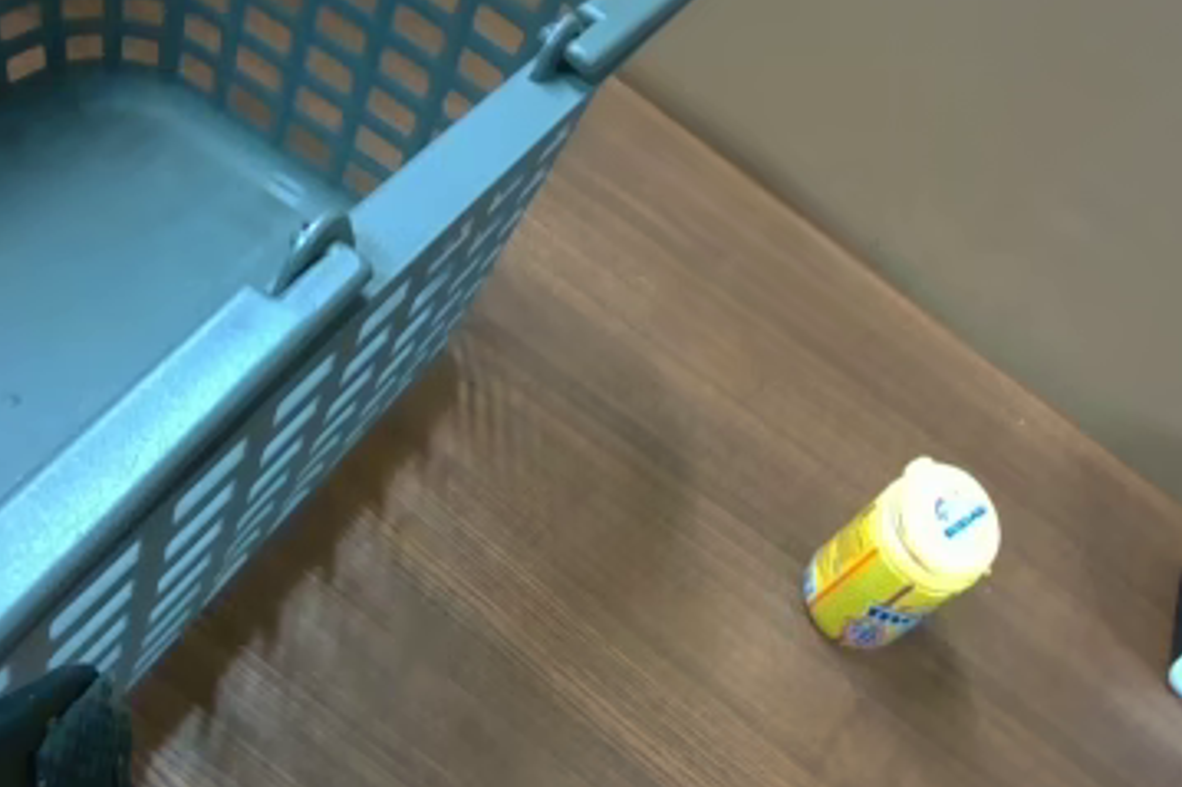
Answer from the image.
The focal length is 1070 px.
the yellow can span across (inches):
2.0
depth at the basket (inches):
20.2
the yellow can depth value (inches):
18.4
